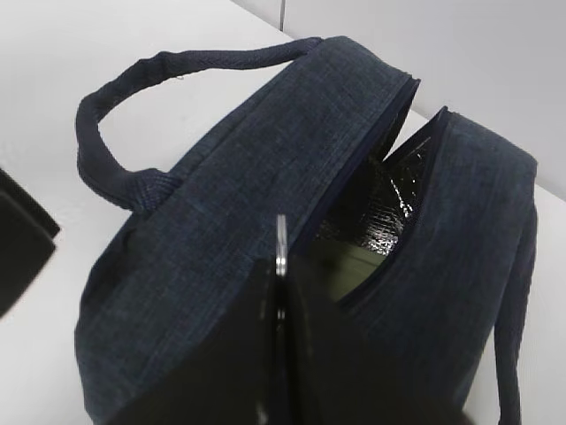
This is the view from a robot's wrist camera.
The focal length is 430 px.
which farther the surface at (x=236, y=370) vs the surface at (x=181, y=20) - the surface at (x=181, y=20)
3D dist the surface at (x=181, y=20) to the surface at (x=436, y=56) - 33 cm
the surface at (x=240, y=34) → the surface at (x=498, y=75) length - 31 cm
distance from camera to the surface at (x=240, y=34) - 55 cm
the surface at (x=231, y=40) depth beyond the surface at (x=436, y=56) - 12 cm
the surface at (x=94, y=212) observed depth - 39 cm
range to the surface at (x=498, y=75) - 40 cm
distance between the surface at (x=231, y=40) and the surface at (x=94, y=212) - 28 cm
